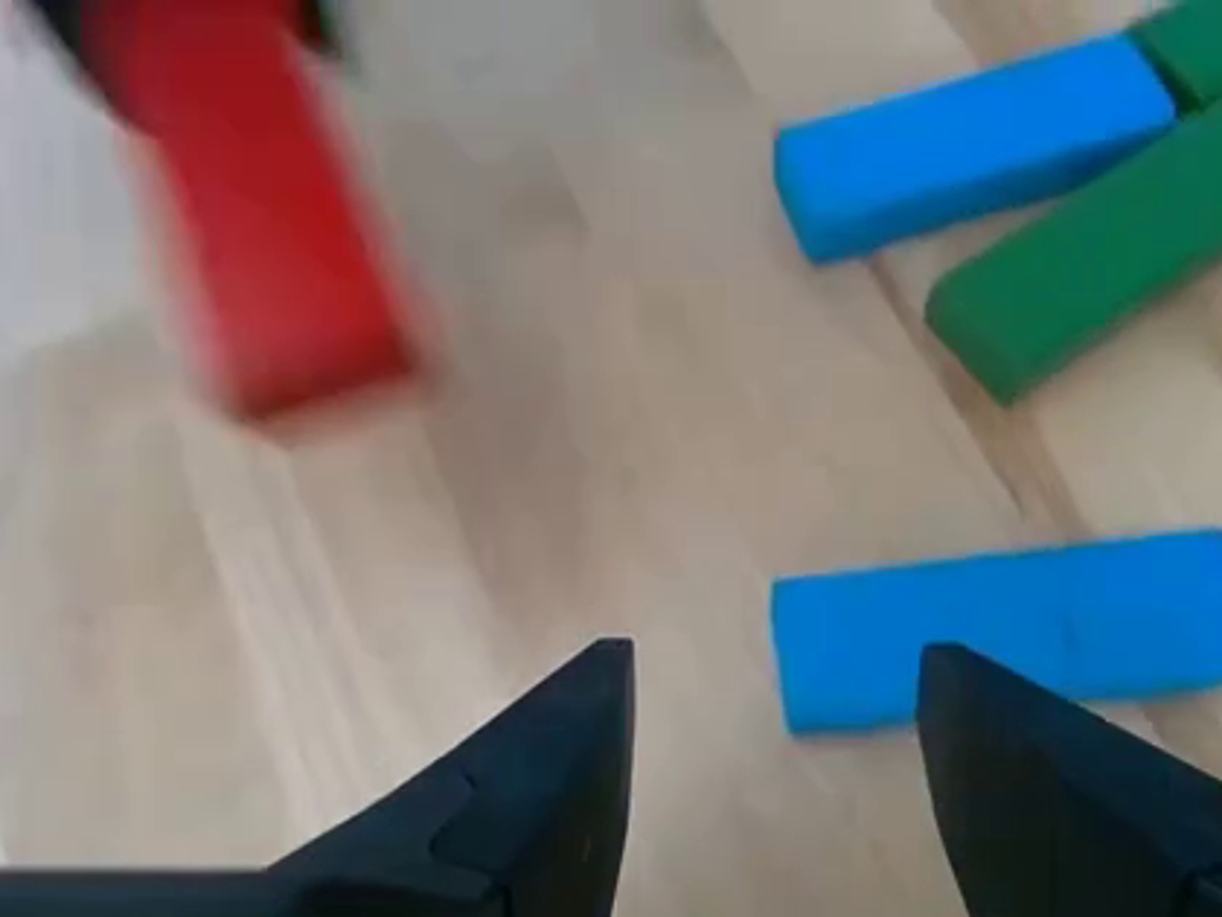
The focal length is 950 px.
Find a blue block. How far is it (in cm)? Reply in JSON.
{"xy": [993, 141], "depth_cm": 18.4}
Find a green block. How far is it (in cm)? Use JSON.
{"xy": [1162, 216], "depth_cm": 17.5}
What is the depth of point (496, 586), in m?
0.172
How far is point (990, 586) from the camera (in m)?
0.152
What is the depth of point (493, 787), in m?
0.071
